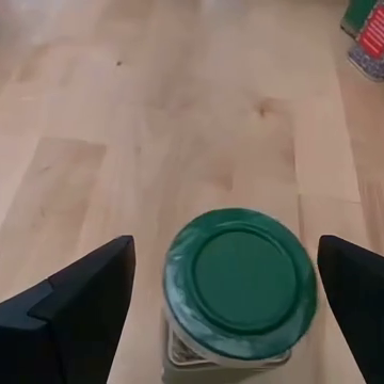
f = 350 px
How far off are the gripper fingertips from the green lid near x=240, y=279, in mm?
It's 17 mm.

